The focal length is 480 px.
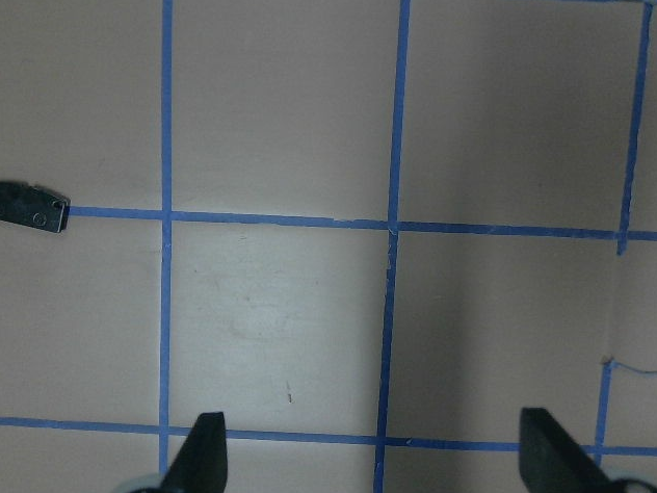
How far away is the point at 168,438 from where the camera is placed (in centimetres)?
53.7

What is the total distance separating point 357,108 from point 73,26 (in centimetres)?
29.8

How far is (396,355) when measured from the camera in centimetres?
52.1

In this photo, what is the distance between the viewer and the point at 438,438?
53.2cm

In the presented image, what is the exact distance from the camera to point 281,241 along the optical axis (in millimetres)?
508

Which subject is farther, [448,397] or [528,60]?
[448,397]

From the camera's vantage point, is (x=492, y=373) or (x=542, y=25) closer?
(x=542, y=25)

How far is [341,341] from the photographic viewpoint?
20.48 inches

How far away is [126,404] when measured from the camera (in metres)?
0.533

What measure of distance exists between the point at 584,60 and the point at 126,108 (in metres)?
0.469

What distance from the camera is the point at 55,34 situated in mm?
487

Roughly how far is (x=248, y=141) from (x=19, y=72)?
9.63 inches

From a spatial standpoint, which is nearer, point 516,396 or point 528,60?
point 528,60

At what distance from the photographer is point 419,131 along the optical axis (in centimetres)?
49.2

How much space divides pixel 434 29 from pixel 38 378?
55.9 cm

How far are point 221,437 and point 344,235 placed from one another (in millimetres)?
375

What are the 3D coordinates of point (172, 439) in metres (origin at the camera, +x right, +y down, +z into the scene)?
(-0.174, 0.214, 0.537)

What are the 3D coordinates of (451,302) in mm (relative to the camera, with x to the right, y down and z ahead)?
(132, 59, 513)

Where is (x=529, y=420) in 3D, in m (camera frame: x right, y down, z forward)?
(0.057, 0.050, 0.137)

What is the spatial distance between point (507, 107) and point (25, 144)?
49.9 centimetres

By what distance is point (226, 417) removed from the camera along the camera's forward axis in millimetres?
532
